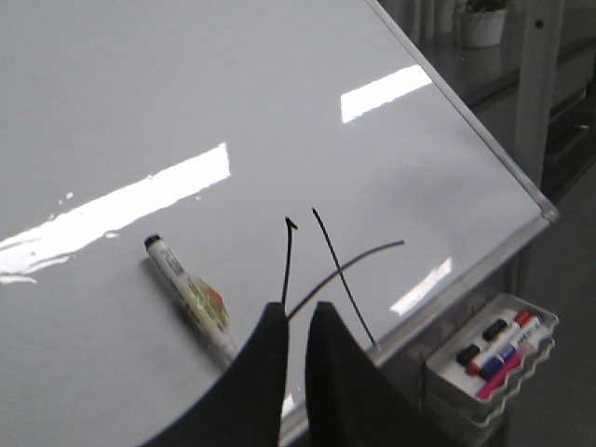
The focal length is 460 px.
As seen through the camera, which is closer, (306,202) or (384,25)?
(306,202)

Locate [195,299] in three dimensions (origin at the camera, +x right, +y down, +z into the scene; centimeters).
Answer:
(-7.9, 7.2, 35.0)

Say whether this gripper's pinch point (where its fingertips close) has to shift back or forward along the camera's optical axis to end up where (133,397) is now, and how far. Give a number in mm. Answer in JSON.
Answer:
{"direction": "forward", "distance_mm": 211}

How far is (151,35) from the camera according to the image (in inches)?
18.73

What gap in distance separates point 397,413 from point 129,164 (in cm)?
37.8

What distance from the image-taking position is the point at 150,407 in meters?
0.328

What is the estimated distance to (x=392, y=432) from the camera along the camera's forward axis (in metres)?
0.065

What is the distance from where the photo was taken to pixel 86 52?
43.6 cm

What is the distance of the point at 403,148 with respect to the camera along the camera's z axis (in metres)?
0.553

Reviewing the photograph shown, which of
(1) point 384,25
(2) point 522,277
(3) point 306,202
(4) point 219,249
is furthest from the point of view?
(2) point 522,277

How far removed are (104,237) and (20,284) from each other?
6.5 centimetres

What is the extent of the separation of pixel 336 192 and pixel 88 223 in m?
0.238

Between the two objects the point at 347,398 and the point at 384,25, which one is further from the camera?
the point at 384,25

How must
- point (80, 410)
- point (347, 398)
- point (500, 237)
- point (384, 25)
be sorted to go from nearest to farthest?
point (347, 398) → point (80, 410) → point (500, 237) → point (384, 25)

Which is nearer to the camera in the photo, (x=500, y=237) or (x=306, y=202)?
(x=306, y=202)

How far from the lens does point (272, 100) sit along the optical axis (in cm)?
50.4

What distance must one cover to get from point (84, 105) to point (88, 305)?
0.181 metres

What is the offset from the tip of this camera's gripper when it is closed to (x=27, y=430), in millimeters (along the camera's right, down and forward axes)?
(-173, 111, 179)

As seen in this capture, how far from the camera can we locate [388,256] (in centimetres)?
47.1

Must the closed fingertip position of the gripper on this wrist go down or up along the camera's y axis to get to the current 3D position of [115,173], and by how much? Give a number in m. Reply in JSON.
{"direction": "up", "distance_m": 0.060}

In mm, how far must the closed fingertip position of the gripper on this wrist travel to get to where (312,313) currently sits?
300

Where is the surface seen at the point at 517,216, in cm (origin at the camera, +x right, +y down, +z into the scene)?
(27.3, 1.4, 57.7)

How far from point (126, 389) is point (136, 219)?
132 millimetres

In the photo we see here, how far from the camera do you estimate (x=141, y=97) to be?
439 millimetres

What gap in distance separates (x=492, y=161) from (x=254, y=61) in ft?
1.096

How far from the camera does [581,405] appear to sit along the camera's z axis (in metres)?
1.298

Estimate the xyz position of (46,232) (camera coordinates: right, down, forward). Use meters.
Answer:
(-0.192, 0.021, 0.352)
